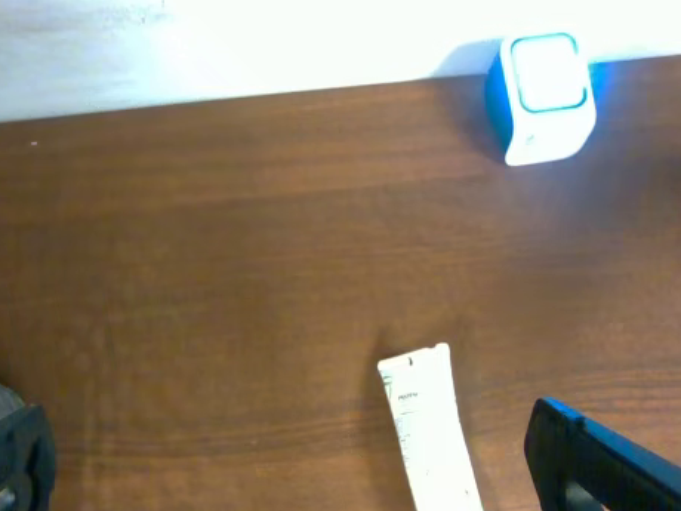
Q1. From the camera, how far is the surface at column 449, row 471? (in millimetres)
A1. 426 millimetres

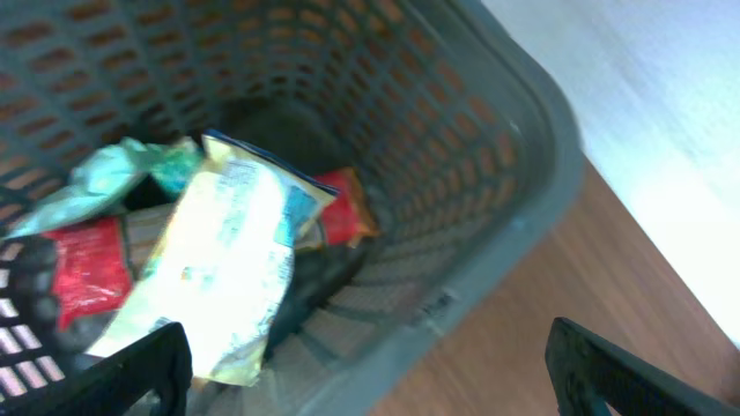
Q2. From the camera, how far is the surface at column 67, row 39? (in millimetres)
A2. 238 millimetres

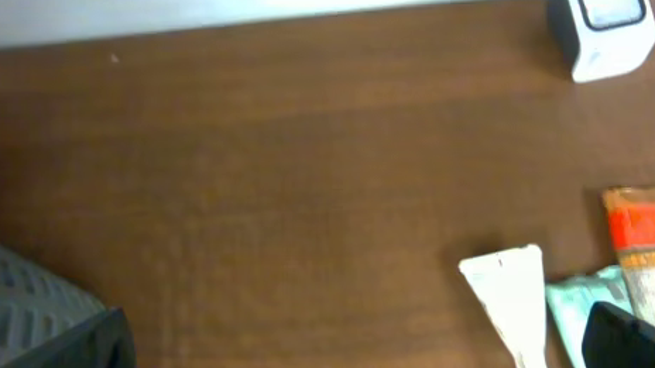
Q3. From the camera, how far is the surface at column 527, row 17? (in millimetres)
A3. 571 millimetres

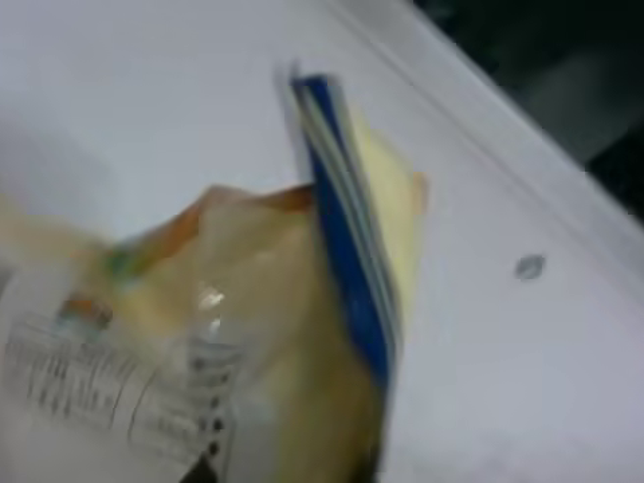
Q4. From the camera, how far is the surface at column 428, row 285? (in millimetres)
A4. 314 millimetres

